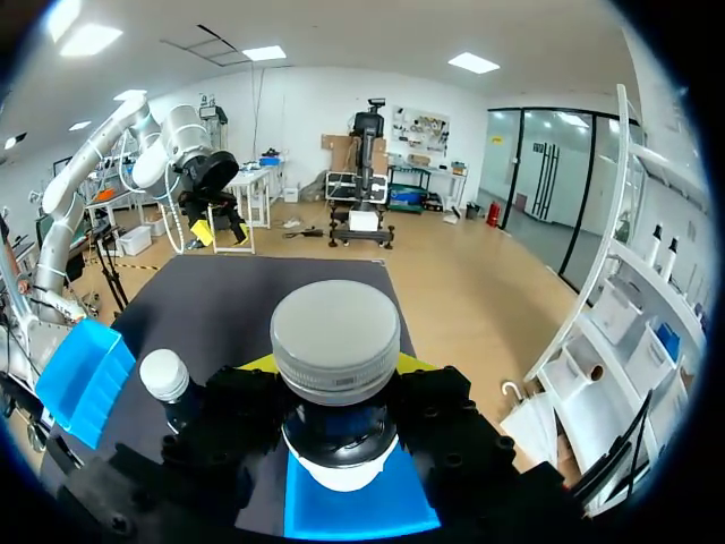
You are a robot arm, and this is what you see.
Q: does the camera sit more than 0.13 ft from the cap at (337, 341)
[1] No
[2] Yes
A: [2]
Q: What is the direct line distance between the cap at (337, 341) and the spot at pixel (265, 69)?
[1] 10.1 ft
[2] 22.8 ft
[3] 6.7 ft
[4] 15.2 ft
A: [4]
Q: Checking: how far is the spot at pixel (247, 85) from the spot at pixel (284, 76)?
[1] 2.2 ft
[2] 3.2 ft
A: [1]
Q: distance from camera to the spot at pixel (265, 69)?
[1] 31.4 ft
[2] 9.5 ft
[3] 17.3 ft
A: [2]
